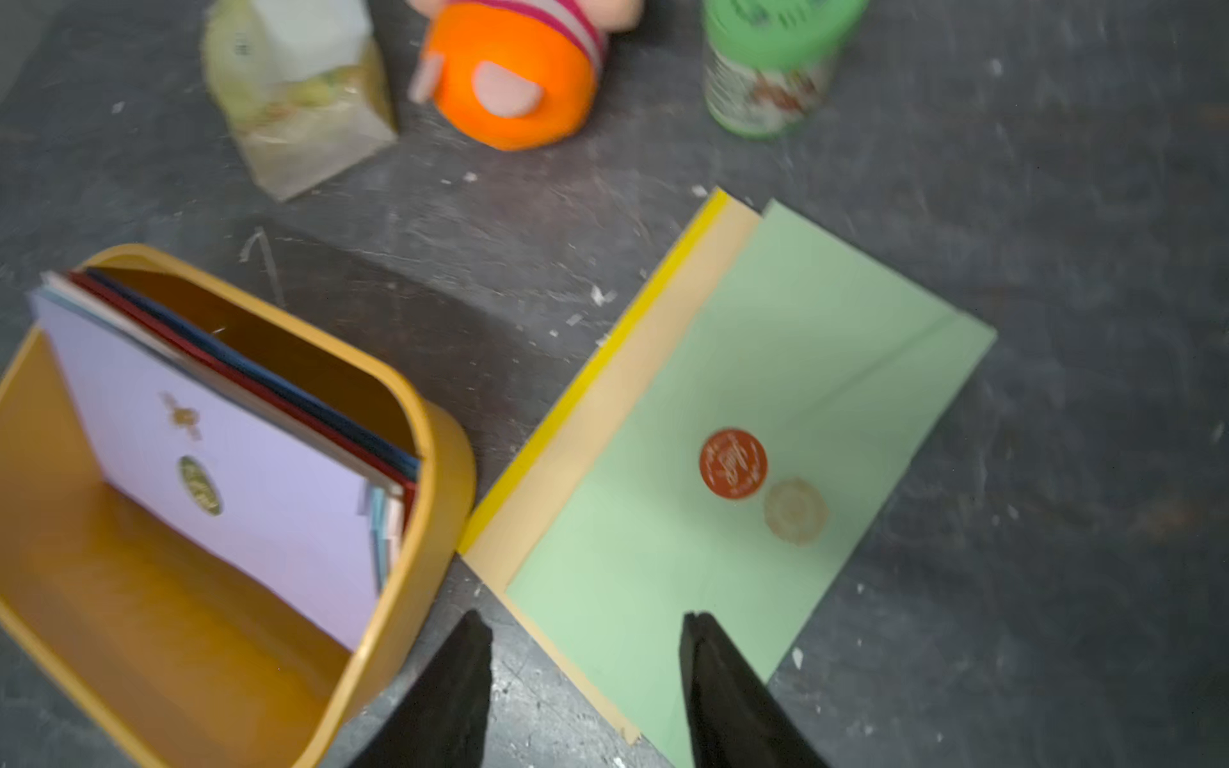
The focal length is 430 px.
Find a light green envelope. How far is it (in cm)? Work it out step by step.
Position in the image: (764, 372)
Endpoints: (598, 688), (888, 268)
Size in pixels = sqrt((888 - 598)^2 + (688 - 268)^2) = 510 px
Real size: about 22.5 cm
Depth = focal length * real size / size in pixels = 430 * 22.5 / 510 = 19.0 cm
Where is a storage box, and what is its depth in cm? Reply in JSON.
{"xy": [413, 565], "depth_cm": 16.0}
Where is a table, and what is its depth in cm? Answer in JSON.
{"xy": [1064, 531], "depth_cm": 17.3}
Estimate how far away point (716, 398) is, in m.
0.21
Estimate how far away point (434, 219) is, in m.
0.26
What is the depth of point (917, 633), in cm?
17.6
